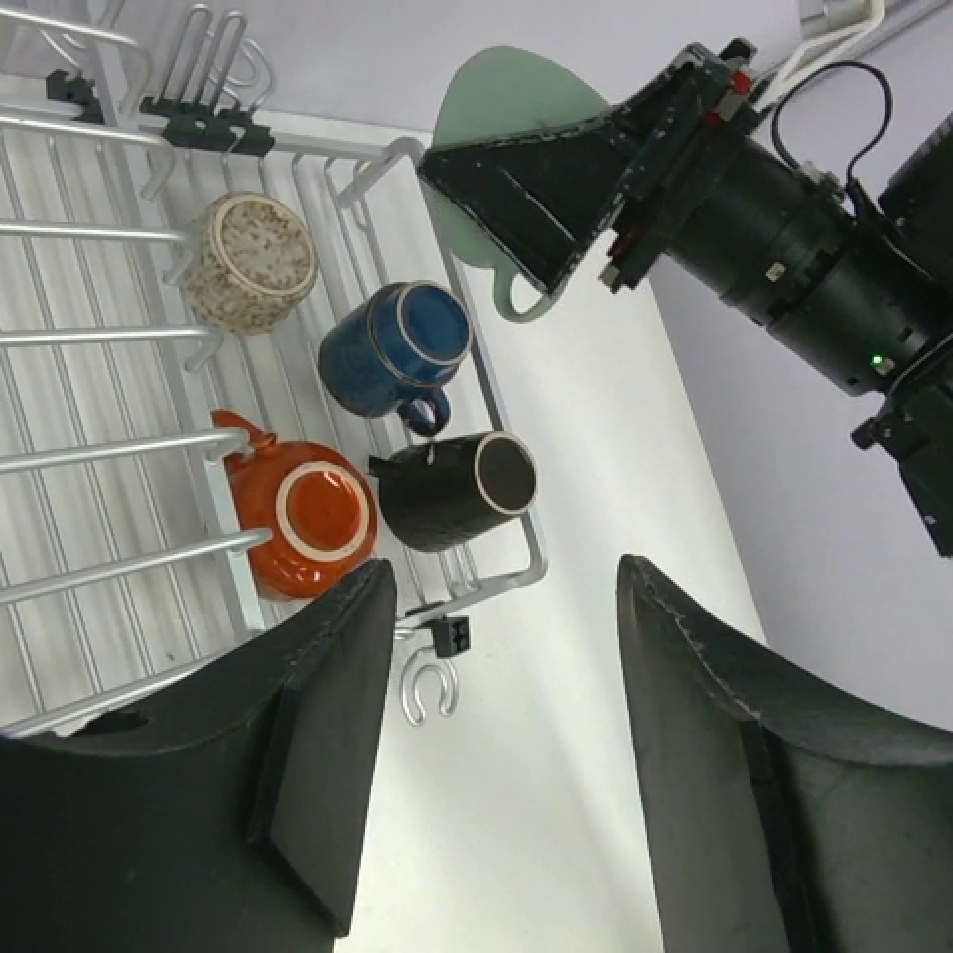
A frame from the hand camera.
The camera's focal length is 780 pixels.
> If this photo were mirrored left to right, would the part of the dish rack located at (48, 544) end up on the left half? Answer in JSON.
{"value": "no"}
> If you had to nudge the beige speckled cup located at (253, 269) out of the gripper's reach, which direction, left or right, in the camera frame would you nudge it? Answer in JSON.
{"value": "left"}
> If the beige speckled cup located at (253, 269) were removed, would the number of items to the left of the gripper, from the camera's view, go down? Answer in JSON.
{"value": "yes"}
